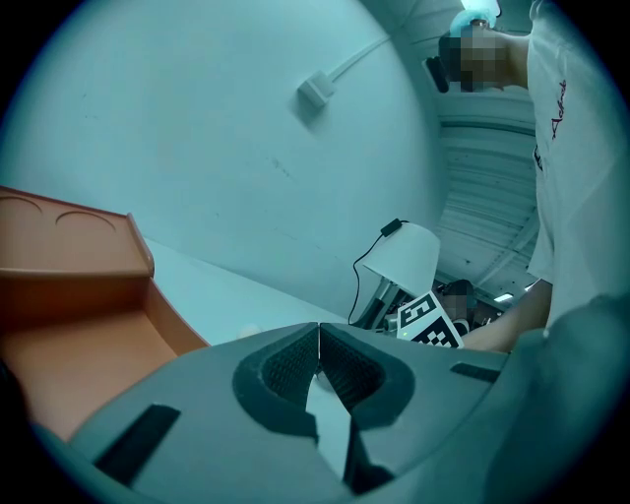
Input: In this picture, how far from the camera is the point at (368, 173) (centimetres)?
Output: 58
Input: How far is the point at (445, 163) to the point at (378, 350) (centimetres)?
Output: 220
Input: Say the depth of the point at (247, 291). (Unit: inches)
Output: 13
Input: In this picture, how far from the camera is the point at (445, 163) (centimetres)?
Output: 128
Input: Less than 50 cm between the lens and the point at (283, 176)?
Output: Yes
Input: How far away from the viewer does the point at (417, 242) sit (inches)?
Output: 13
